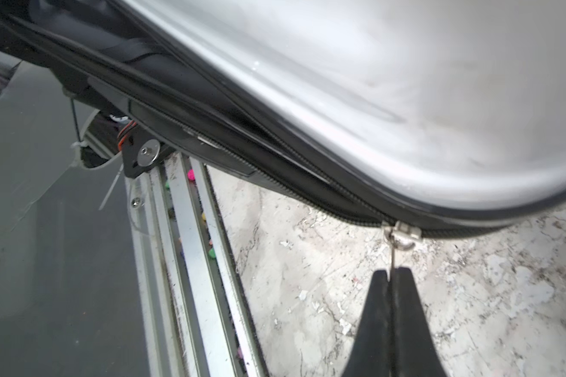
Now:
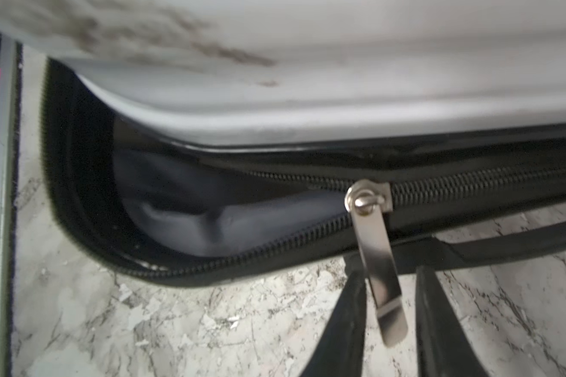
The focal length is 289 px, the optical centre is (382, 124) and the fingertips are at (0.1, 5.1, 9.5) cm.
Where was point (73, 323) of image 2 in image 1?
[313, 361]
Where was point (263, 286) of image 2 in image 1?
[465, 294]
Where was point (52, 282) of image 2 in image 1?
[285, 329]
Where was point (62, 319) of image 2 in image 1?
[303, 359]
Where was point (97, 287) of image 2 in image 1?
[321, 326]
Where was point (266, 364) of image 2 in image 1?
[498, 368]
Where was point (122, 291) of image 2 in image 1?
[343, 326]
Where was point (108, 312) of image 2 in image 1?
[338, 346]
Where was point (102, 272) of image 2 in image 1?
[321, 313]
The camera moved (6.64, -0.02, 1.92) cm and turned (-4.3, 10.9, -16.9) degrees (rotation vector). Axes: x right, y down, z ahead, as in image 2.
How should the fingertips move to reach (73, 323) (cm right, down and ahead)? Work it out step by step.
Match in image 1: (313, 361)
Lens distortion: small
Without the rotation = (313, 361) rotated by (4.3, -10.9, 16.9) degrees = (191, 307)
Shift in x = 191 - 73 = 118 px
Pixels from centre = 191 - 382 = -191 px
Depth = (focal length · move right - pixels from centre · move ahead) / shift = (289 · 6.64 - (-191) · 1.92) / 118 = (1918.96 - (-366.72)) / 118 = 2285.68 / 118 = 19.4 cm
Right of the camera ≈ -20.9 cm
Down from the camera ≈ 12.5 cm
From the fingertips = (right, down, depth) - fingertips = (-20.9, 12.5, 19.4) - (0.1, 5.1, 9.5) = (-21.0, 7.4, 9.9) cm
Between the fingers? no
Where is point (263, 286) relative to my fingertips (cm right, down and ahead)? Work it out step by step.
Match in image 1: (465, 294)
Lens distortion: small
Without the rotation = (465, 294) rotated by (4.3, -10.9, 16.9) degrees = (360, 271)
Shift in x = 360 - 263 = 97 px
Pixels from centre = 360 - 382 = -22 px
Depth = (focal length · move right - pixels from centre · move ahead) / shift = (289 · 6.64 - (-22) · 1.92) / 97 = (1918.96 - (-42.24)) / 97 = 1961.2 / 97 = 20.2 cm
Right of the camera ≈ -8.4 cm
Down from the camera ≈ 10.6 cm
From the fingertips = (right, down, depth) - fingertips = (-8.4, 10.6, 20.2) - (0.1, 5.1, 9.5) = (-8.5, 5.5, 10.7) cm
Between the fingers? no
